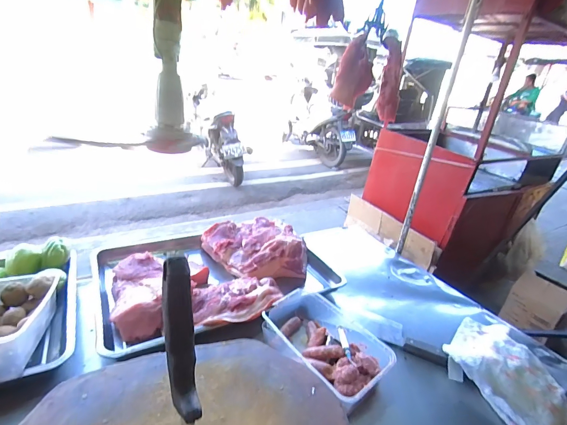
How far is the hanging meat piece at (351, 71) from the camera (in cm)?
77.5
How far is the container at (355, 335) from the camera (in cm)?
65.5
